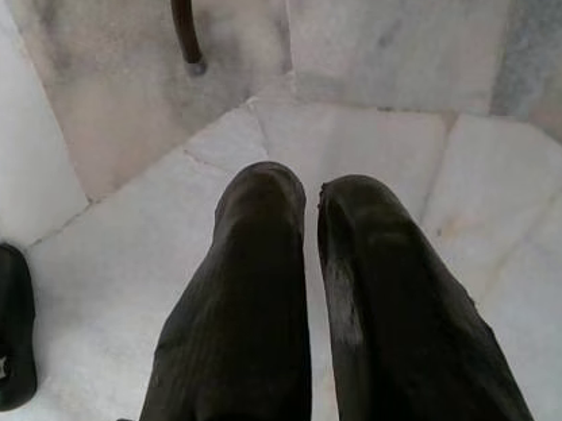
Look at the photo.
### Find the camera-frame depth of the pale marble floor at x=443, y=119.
25.5 inches.

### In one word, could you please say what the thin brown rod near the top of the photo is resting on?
Floor

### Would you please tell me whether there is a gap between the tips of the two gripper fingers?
Yes, there is.

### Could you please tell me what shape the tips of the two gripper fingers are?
The tips of the gripper fingers are rounded.

